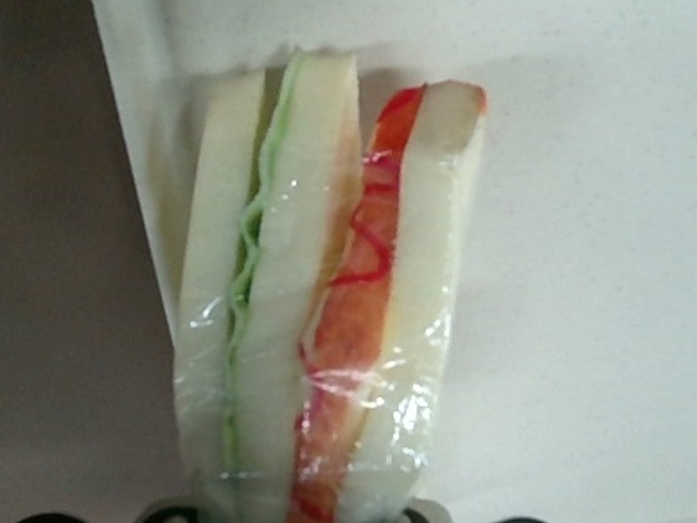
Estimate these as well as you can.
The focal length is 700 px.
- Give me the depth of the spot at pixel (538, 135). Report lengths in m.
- approx. 0.160m
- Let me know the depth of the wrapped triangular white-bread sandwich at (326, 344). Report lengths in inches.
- approx. 4.2in
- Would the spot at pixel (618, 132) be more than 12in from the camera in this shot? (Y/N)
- N
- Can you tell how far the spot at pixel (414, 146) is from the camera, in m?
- approx. 0.126m
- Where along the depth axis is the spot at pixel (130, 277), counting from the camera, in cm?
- approx. 17.2cm
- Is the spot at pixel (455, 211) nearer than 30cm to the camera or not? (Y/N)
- Y
